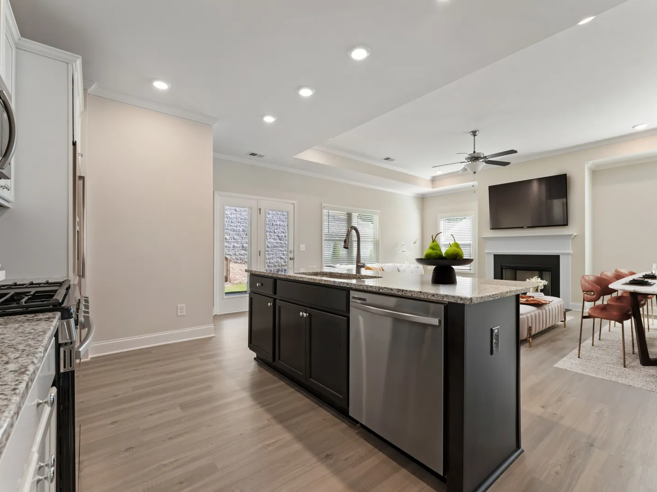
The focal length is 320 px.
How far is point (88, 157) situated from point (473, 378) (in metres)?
3.78

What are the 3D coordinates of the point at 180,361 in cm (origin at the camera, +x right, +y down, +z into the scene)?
(-145, 113, 314)

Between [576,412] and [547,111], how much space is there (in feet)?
12.2

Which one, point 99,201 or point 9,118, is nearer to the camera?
point 9,118

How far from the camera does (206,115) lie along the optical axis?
385 centimetres

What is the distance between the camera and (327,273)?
3.02m

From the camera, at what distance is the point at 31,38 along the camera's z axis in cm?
246

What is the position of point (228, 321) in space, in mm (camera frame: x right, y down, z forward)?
(-1528, 1154, 4904)

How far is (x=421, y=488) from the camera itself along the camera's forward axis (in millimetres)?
1566

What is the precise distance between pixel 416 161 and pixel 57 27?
5804 millimetres

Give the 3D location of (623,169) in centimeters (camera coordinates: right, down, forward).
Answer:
(510, -132, 575)

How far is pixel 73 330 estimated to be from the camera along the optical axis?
1131 mm

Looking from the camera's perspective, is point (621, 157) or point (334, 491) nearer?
point (334, 491)

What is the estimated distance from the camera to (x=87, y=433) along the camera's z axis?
1.94 metres

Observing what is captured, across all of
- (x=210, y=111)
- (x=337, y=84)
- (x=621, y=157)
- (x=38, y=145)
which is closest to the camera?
(x=38, y=145)

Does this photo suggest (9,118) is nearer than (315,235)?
Yes

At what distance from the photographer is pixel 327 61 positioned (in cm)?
280

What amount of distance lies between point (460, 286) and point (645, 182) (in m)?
6.00

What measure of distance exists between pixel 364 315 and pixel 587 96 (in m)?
4.03

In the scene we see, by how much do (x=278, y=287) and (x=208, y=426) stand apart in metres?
1.10

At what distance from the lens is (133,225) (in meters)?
3.44

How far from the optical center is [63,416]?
3.82 feet

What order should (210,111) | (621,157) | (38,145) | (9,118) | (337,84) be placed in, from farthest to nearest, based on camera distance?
1. (621,157)
2. (210,111)
3. (337,84)
4. (38,145)
5. (9,118)
